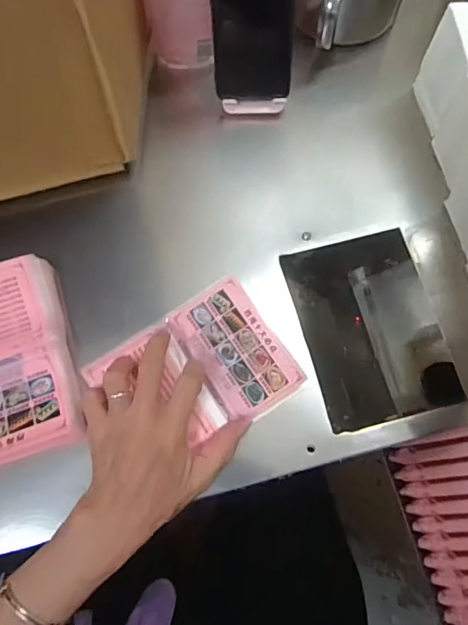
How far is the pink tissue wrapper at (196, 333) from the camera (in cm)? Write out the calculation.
Opposite edges: (90, 387), (243, 287)
Actual size ≈ 16.0 cm
Apparent size = √((243 − 90)² + (387 − 287)²) = 183 px
Focal length ≈ 450 px
Distance from the camera = focal length × actual size / apparent size = 450 × 16.0 / 183 = 39.3 cm
